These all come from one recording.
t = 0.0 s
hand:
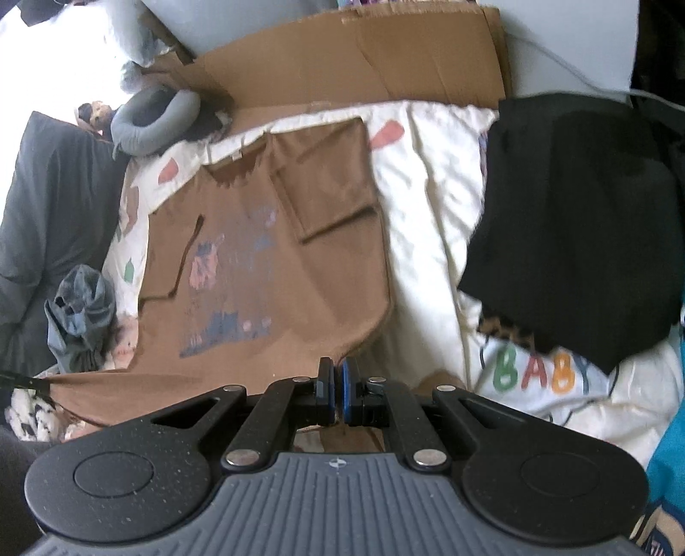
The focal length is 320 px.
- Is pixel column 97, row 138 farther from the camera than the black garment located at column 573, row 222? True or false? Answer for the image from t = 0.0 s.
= true
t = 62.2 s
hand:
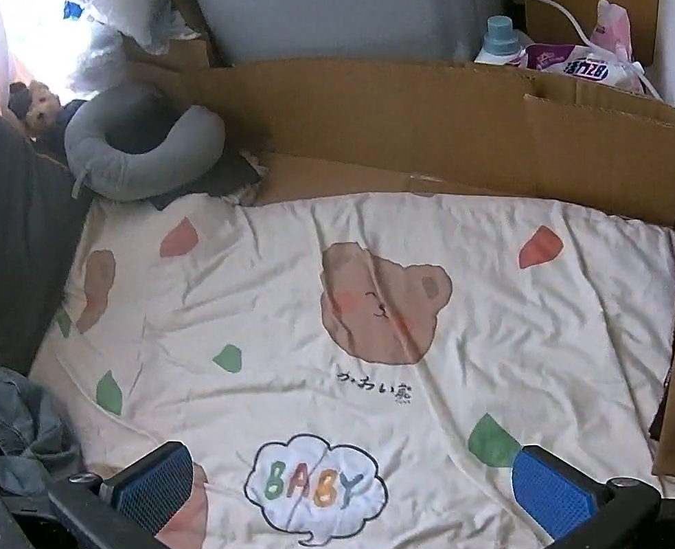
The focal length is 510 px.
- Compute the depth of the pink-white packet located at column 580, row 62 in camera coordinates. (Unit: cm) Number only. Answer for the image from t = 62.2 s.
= 59.8
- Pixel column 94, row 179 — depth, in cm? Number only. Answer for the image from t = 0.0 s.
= 72.2
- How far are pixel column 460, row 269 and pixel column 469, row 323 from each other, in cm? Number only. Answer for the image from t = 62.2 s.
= 8.7
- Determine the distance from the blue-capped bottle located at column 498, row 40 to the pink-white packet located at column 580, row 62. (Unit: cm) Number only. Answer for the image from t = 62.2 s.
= 13.4
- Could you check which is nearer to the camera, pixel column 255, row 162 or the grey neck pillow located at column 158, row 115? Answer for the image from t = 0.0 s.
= pixel column 255, row 162
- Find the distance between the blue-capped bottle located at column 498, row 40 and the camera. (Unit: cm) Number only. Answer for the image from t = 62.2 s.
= 68.0
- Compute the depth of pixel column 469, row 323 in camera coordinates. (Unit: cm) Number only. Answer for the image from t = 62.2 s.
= 64.1
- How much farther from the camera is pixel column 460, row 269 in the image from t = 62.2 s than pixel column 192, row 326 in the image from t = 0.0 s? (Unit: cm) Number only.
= 16.5
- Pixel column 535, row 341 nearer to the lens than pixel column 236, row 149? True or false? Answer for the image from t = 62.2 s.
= true
